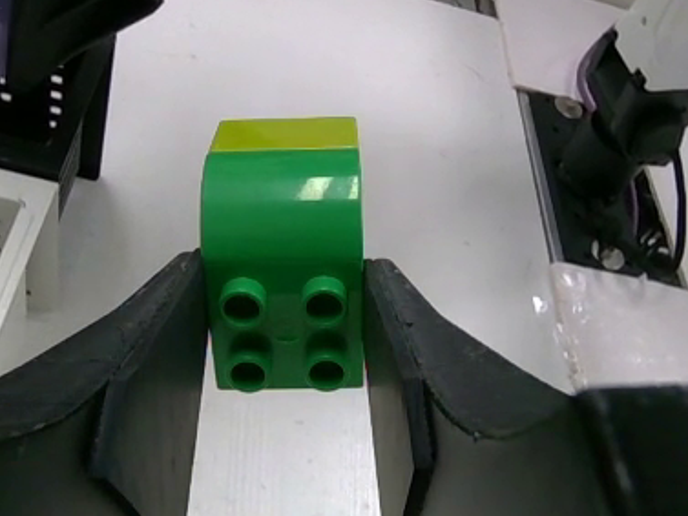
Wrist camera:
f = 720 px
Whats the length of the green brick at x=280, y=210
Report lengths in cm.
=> approx. 5.5 cm
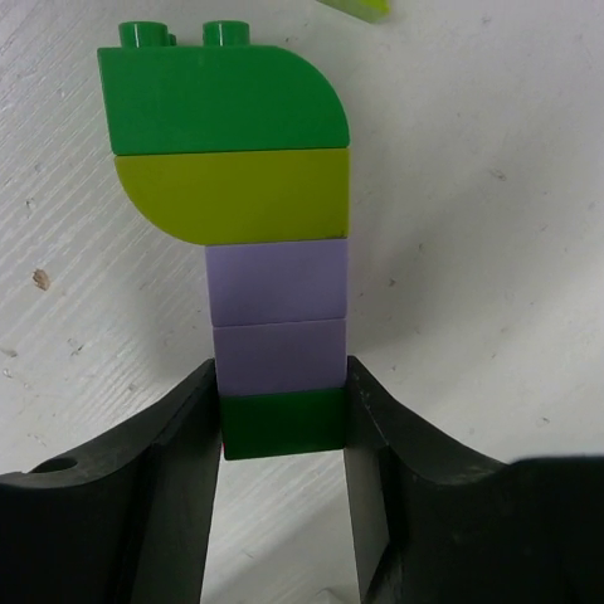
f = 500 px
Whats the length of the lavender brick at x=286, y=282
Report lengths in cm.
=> approx. 3.2 cm
